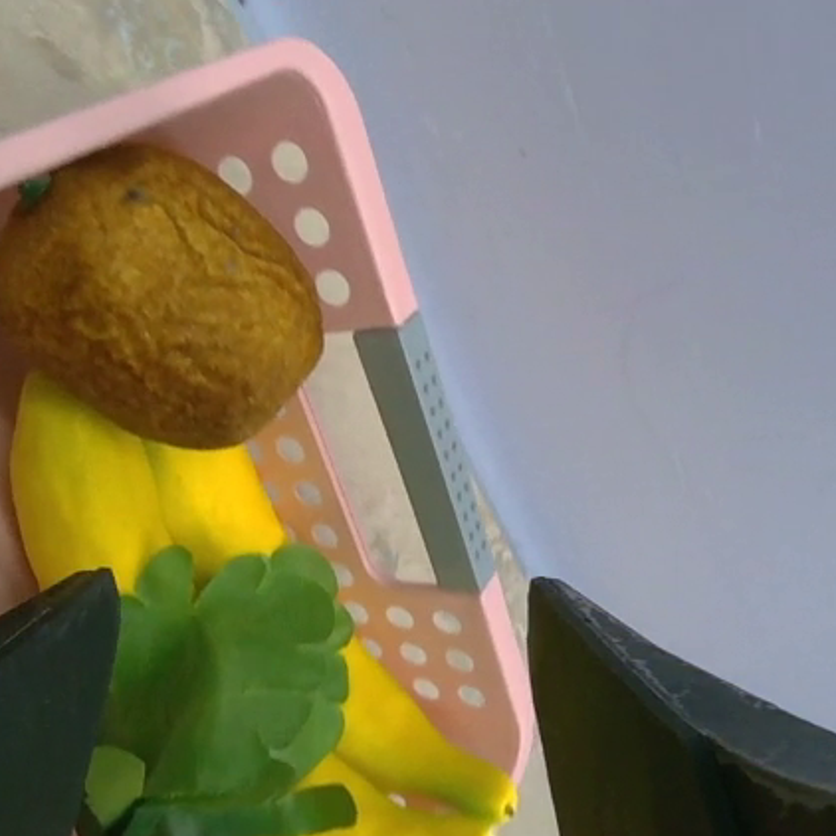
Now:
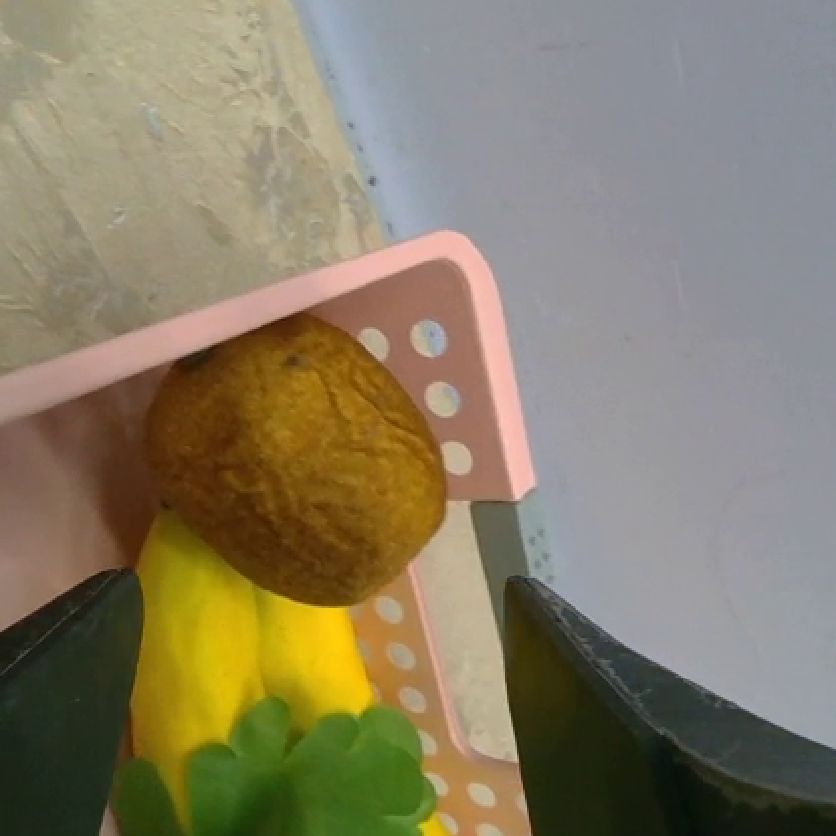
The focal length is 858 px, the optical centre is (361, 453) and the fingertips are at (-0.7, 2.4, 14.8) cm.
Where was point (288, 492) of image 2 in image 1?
[145, 335]
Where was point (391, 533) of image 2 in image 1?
[263, 369]
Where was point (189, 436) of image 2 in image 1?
[32, 286]
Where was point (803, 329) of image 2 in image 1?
[691, 127]
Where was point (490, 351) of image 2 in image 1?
[353, 170]
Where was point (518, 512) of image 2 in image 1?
[400, 337]
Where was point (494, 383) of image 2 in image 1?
[361, 204]
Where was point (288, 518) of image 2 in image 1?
[148, 361]
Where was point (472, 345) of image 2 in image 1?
[334, 165]
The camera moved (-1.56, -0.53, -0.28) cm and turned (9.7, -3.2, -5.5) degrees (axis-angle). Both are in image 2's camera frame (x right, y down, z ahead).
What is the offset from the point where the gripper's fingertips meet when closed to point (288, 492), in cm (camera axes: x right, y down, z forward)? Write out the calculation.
Match in image 1: (145, 335)
Lens distortion: small
Without the rotation = (145, 335) rotated by (-9.7, 3.2, 5.5) degrees = (202, 464)
Disparity in x = 202 − 288 = -86 px
Pixels from centre = 202 − 361 = -159 px
Depth = (focal length × move right − pixels from centre × move ahead) / disparity = (858 × (-1.56) − (-159) × (-0.28)) / (-86) = (-1338.48 − 44.52) / (-86) = -1383 / (-86) = 16.1 cm
Right of the camera = (x − centre x) × depth / focal length = (288 − 361) × 16.1 / 858 = -1.4 cm
Down from the camera = (y − centre y) × depth / focal length = (492 − 453) × 16.1 / 858 = 0.7 cm
Offset = (right, down, depth) − fingertips = (-1.4, 0.7, 16.1) − (-0.7, 2.4, 14.8) = (-0.7, -1.7, 1.3) cm
Would closing now pinch that exact spot? no
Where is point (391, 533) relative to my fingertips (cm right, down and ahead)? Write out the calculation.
Match in image 1: (263, 369)
Lens distortion: small
Without the rotation = (263, 369) rotated by (-9.7, 3.2, 5.5) degrees = (313, 508)
Disparity in x = 313 − 391 = -78 px
Pixels from centre = 313 − 361 = -48 px
Depth = (focal length × move right − pixels from centre × move ahead) / disparity = (858 × (-1.56) − (-48) × (-0.28)) / (-78) = (-1338.48 − 13.44) / (-78) = -1351.92 / (-78) = 17.3 cm
Right of the camera = (x − centre x) × depth / focal length = (391 − 361) × 17.3 / 858 = 0.6 cm
Down from the camera = (y − centre y) × depth / focal length = (533 − 453) × 17.3 / 858 = 1.6 cm
Offset = (right, down, depth) − fingertips = (0.6, 1.6, 17.3) − (-0.7, 2.4, 14.8) = (1.3, -0.8, 2.5) cm
Would closing now pinch that exact spot? no
